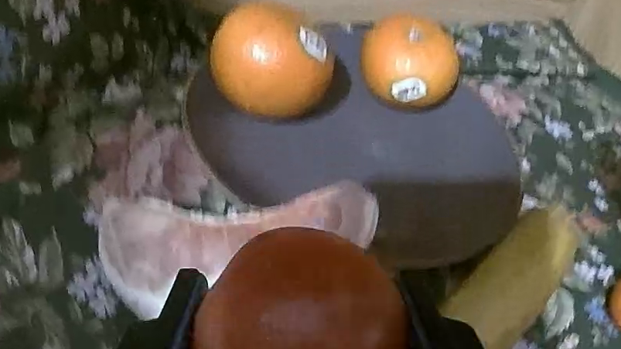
> To put the small orange fruit located at (272, 63) where the dark round plate located at (440, 168) is, should it go right or left in the photo? Format: JSON
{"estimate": "right"}
> Looking at this image, is the peeled pink pomelo segment placed to the right or the left of the small orange fruit located at (272, 63)? Format: JSON
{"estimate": "left"}
> Robot gripper fingers open to 9.3 centimetres: is the small orange fruit located at (272, 63) too wide to fit between them? Format: JSON
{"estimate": false}
> Would getting the peeled pink pomelo segment to the dark round plate located at (440, 168) involve moving it closer to the camera or farther from the camera? Format: JSON
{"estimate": "farther"}
